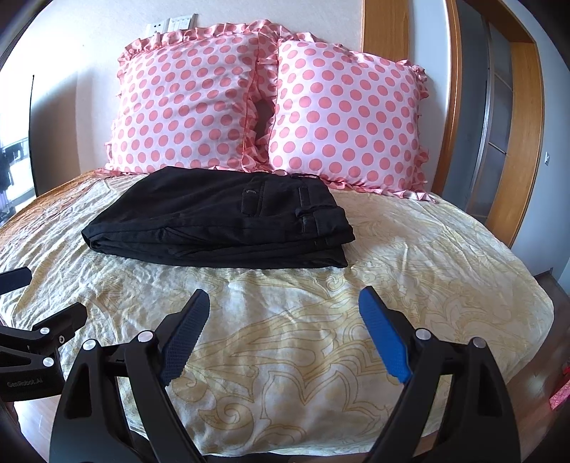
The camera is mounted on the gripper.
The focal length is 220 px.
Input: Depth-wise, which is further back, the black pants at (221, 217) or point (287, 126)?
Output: point (287, 126)
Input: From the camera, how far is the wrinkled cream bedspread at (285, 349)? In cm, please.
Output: 13.6 centimetres
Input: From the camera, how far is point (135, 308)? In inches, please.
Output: 5.8 inches
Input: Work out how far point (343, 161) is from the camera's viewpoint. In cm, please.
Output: 45.3 centimetres
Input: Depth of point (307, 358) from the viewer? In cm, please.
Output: 13.0 centimetres
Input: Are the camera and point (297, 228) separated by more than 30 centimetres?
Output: no
